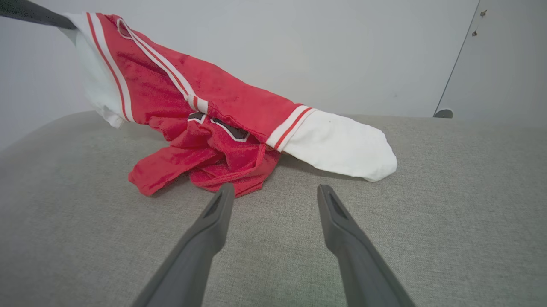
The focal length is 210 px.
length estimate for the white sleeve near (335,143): 11.0cm
